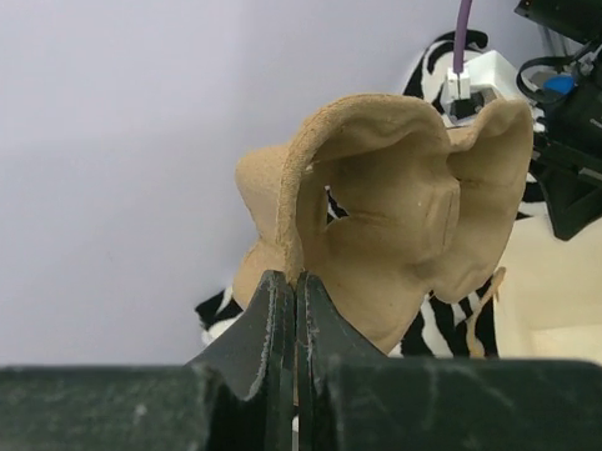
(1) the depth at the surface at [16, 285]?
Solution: 61.0 cm
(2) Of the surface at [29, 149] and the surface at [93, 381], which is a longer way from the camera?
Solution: the surface at [29, 149]
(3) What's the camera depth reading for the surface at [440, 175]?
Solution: 21.0 cm
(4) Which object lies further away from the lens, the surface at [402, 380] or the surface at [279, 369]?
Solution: the surface at [279, 369]
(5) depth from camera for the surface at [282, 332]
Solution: 9.6 cm
